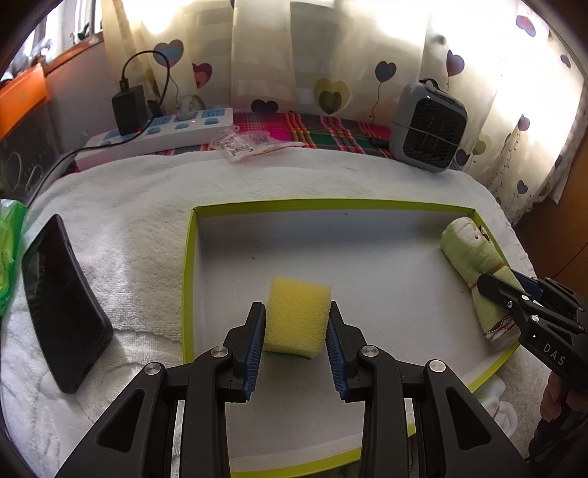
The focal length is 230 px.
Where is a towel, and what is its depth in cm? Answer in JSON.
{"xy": [466, 244], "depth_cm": 15.1}
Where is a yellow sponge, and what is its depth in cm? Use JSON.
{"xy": [298, 306], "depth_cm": 10.8}
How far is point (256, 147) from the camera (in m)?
0.22
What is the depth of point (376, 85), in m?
0.30
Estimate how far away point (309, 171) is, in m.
0.22
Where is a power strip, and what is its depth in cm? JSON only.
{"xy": [166, 133], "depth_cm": 23.0}
